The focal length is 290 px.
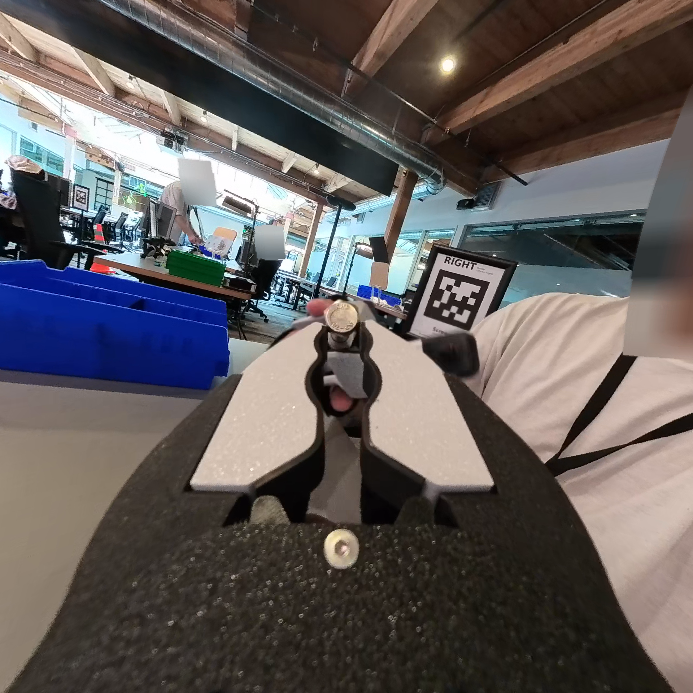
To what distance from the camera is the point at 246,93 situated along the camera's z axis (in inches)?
133.47

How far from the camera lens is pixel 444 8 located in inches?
95.87

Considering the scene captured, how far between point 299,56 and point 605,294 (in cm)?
437.2

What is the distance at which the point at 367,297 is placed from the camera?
3.214m

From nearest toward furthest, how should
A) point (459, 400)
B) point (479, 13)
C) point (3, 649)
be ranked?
point (459, 400) → point (3, 649) → point (479, 13)

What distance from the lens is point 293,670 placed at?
3.8 centimetres

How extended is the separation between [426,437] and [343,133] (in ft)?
14.152

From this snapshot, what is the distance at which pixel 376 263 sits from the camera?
8.821 ft

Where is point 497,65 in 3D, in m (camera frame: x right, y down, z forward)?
(1.485, -2.768, 2.865)

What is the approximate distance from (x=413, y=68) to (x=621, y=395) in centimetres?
413.7

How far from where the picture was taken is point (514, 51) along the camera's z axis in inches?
105.61

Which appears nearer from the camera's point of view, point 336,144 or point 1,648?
point 1,648

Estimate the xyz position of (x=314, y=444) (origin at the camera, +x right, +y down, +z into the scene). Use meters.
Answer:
(-0.008, 0.024, 0.071)

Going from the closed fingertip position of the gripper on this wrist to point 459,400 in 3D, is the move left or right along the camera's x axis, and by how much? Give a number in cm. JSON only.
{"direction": "right", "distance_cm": 3.4}

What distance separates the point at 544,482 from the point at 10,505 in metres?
0.311

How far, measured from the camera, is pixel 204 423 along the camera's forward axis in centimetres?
7.7

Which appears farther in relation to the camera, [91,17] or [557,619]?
[91,17]

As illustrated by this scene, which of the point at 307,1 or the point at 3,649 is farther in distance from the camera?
the point at 307,1

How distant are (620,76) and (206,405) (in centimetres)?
420.0

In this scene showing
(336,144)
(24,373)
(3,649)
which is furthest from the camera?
(336,144)

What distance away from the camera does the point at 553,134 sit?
3.486 m

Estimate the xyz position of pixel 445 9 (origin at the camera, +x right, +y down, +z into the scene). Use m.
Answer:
(0.836, -2.840, 2.453)

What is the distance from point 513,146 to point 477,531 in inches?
204.90

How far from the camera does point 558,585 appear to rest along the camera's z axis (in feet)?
0.158

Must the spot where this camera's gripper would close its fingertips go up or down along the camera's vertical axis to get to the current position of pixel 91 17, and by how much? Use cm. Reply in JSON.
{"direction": "up", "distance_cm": 323.9}

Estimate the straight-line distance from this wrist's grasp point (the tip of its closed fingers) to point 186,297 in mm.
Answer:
523

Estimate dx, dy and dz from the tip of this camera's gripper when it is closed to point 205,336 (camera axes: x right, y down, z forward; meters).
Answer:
(-0.189, -0.004, 0.248)
